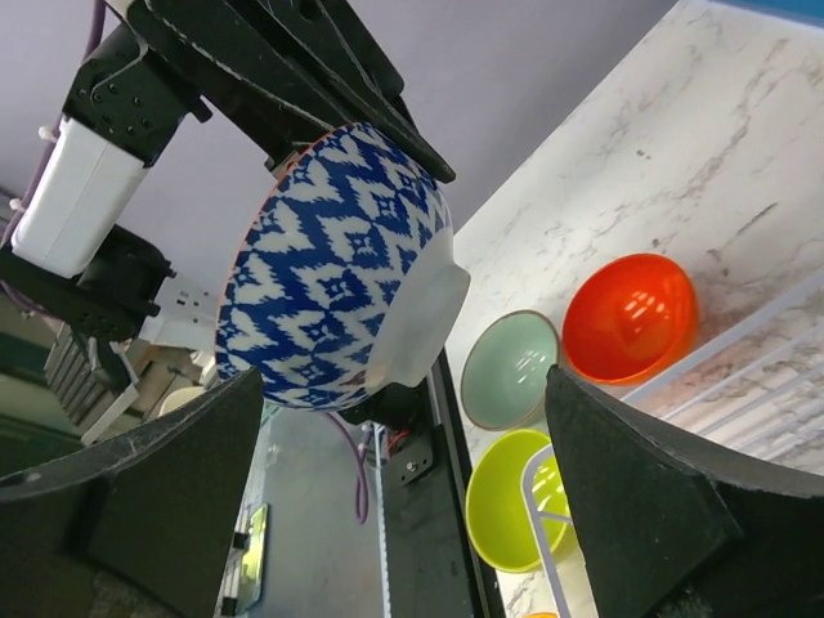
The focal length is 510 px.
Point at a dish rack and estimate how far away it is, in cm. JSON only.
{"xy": [762, 411], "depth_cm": 34.2}
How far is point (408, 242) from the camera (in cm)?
15.8
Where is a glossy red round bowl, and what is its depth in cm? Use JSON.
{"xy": [631, 325], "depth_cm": 42.2}
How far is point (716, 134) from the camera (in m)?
0.473
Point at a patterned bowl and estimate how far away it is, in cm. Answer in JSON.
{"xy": [344, 295], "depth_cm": 15.0}
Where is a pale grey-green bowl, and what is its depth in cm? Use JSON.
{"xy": [513, 354], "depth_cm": 51.1}
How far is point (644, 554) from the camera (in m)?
0.088
